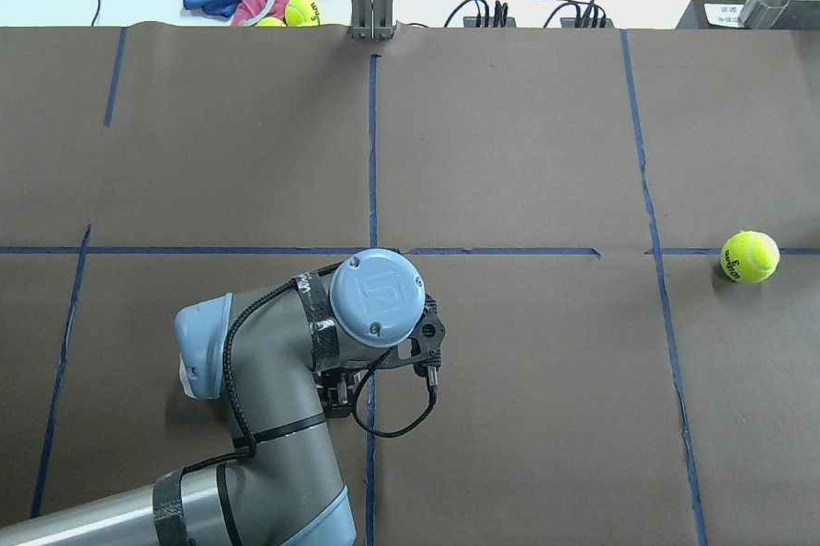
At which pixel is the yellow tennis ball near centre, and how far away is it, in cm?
(746, 256), 83.6 cm
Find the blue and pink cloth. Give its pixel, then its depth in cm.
(244, 12), 116.6 cm
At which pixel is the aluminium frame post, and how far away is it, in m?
(371, 17), 0.992 m
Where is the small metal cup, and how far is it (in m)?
(757, 13), 1.080 m
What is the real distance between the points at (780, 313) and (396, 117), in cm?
60.7
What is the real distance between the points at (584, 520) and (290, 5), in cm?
96.4
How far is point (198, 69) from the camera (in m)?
1.006
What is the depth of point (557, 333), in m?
0.858
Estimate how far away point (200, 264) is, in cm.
89.0
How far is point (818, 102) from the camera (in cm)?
98.9
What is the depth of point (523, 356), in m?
0.846
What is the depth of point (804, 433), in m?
0.813
